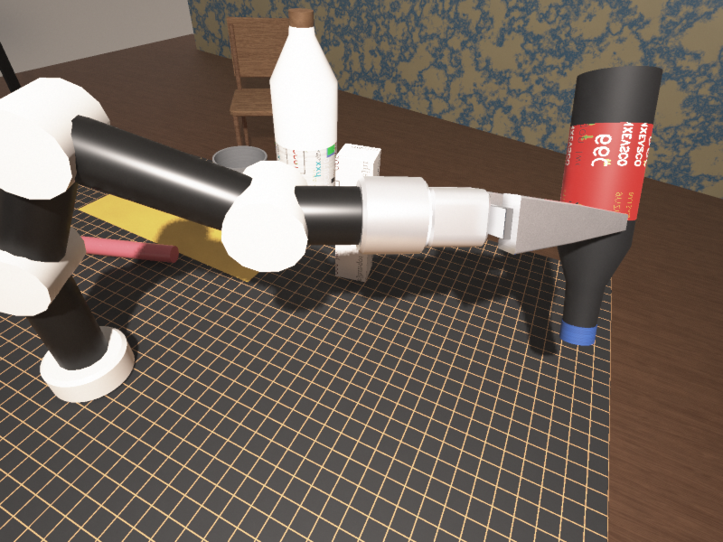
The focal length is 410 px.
[request] Checking: how far is point (342, 518) from my camera right now? A rough figure will do. Tell me briefly.
[reply] Maybe 36 centimeters.
[request] What's the as-the-crow-flies distance from point (657, 381) to the bottle at (305, 103)? A rough figure will do. Tell me briefly.
[reply] It comes to 172 centimeters.
[request] If you stretched a string from point (174, 334) straight to point (342, 518), how long would it be? A rough figure will do. Tell me briefly.
[reply] Just about 29 centimeters.
[request] Compute the depth of the bottle at (305, 103) in camera coordinates. A rough figure will do. Tell me briefly.
[reply] 52 centimeters, roughly.
[request] Depth reading at point (254, 310)? A rough figure will do. Tell me briefly.
[reply] That's 54 centimeters.
[request] Point (657, 381) is less than 230 centimeters from camera, true?
[reply] Yep.
[request] Tell me the distance from the viewpoint to point (174, 334). A rough figure will do. Tell me briefly.
[reply] 50 centimeters, roughly.
[request] Point (287, 154) — depth? A rough figure will do. Tell me briefly.
[reply] The depth is 57 centimeters.
